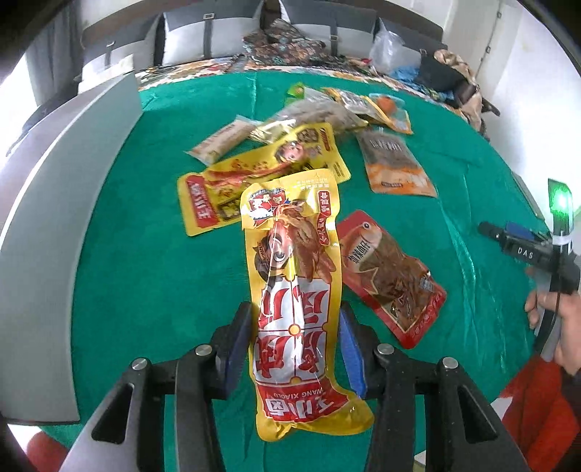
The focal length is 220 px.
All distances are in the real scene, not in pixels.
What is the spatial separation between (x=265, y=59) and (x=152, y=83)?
497 mm

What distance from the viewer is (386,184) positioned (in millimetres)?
232

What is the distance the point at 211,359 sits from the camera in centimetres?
7.0

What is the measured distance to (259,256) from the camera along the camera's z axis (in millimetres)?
110

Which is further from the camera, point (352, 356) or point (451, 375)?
point (352, 356)

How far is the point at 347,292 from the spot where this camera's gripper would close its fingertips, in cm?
5.2

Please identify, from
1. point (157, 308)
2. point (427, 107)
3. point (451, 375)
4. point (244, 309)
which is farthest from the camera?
point (427, 107)

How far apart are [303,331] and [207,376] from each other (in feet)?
0.156

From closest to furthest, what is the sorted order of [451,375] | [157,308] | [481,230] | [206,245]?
[451,375] < [157,308] < [206,245] < [481,230]

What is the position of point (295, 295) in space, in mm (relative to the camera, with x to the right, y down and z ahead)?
(1, 21, 100)

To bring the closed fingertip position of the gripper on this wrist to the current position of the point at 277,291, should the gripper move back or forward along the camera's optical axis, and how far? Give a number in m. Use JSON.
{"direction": "back", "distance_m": 0.028}

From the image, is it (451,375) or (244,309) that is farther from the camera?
(244,309)

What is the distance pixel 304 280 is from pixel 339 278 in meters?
0.019

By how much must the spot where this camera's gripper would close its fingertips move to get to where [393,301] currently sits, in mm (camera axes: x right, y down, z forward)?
(78, 6, 27)

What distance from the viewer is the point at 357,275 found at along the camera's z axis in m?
0.166

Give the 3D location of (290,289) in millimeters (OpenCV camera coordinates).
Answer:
(-1, 18, 101)

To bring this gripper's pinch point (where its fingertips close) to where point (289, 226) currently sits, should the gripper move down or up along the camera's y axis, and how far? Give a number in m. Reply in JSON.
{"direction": "up", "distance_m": 0.046}

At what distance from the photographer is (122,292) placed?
5.62 inches

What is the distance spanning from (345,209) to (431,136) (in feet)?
1.070

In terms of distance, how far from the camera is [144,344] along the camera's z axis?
4.98 inches

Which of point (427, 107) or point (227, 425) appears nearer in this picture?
point (227, 425)

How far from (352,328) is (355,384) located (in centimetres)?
2.6

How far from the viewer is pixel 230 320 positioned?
0.146 metres

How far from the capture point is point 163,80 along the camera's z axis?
2.015 ft

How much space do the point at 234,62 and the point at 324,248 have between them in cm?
108.9

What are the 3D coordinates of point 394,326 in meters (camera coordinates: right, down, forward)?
(0.077, 0.058, 0.150)

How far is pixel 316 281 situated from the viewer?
0.104 metres
